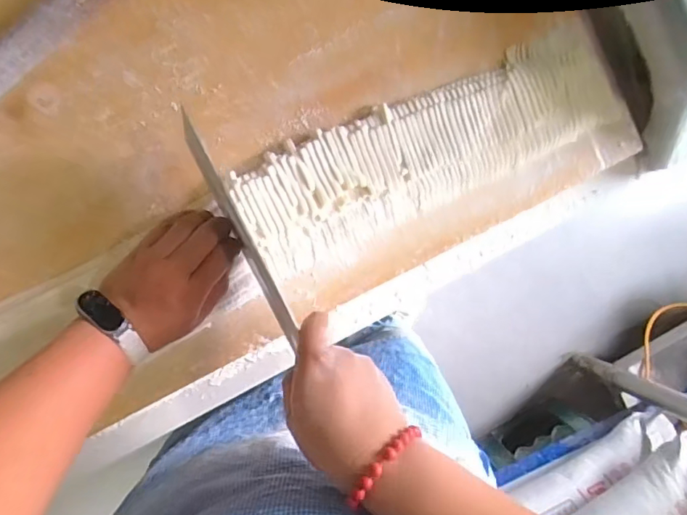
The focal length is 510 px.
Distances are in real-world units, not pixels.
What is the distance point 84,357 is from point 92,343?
0.02 metres

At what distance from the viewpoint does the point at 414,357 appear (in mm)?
734

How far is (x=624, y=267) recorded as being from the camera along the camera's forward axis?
1.36 meters

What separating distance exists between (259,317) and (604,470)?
2.766ft

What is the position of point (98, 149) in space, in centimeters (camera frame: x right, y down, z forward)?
(-22.7, -10.0, 47.4)

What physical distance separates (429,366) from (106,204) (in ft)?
1.53

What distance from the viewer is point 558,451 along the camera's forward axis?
1.14 metres

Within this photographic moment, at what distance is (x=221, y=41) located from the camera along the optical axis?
477mm

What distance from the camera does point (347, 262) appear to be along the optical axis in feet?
1.64

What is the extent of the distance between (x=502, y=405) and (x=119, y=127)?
4.230 ft

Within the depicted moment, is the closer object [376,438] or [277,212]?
[376,438]

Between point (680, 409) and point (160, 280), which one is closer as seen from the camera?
point (160, 280)

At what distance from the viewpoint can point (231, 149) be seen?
0.49 meters

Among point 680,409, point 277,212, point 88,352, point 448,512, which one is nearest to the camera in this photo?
point 448,512

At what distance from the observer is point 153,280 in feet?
1.36

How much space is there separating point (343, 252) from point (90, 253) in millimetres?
238

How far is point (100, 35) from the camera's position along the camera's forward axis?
46.1 centimetres

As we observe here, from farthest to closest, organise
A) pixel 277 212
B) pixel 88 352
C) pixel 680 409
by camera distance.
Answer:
pixel 680 409 > pixel 277 212 > pixel 88 352

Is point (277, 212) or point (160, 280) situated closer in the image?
point (160, 280)

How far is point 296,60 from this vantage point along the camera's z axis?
48.4 cm

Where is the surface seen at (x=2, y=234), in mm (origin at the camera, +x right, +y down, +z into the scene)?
(-318, -21, 478)

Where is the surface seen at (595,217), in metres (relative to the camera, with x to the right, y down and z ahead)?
(0.664, -0.106, 1.353)

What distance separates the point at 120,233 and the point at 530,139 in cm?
40.2
